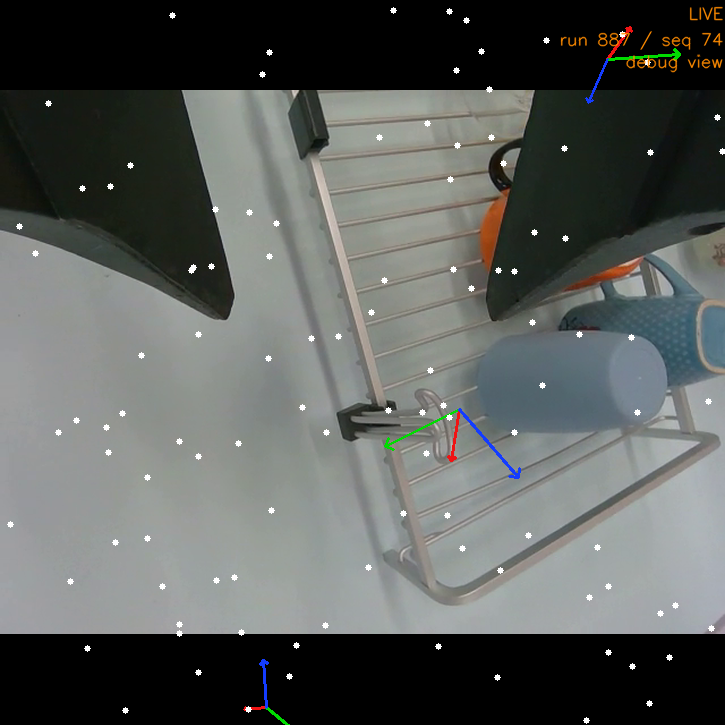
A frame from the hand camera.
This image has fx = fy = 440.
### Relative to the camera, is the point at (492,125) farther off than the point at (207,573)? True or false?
True

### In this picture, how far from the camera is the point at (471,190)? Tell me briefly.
Somewhere near 404mm.

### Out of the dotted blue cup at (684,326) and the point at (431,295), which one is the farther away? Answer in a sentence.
The point at (431,295) is further away.

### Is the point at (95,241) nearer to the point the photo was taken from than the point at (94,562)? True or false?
True

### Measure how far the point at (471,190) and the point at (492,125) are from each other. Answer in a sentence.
It's about 71mm.

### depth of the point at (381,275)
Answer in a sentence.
The point at (381,275) sits about 363mm away.

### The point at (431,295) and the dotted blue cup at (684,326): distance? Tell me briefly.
Straight line: 182mm.

